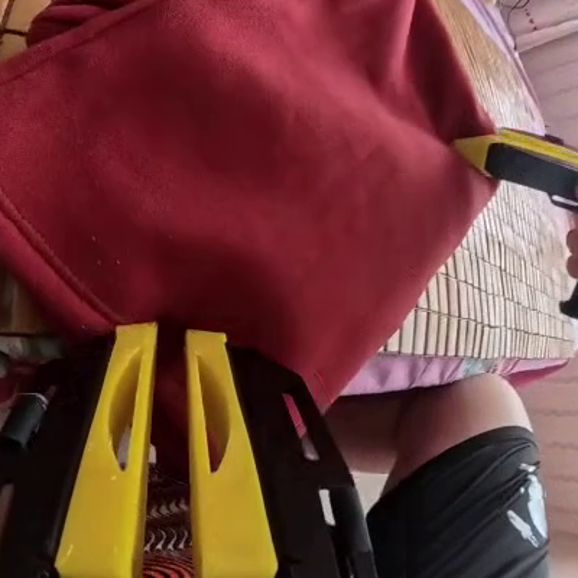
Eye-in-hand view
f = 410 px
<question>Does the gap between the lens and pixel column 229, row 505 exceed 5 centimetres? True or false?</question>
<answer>true</answer>
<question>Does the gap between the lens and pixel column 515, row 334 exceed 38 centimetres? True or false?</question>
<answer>true</answer>
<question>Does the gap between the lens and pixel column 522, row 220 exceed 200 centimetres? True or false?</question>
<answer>false</answer>
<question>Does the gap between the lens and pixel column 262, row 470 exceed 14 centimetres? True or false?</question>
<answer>false</answer>
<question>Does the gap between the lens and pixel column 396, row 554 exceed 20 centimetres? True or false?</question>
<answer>true</answer>
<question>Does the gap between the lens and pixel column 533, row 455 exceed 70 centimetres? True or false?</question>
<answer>false</answer>
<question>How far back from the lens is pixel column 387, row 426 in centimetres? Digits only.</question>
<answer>53.7</answer>
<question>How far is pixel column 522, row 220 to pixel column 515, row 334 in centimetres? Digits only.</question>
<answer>24.9</answer>
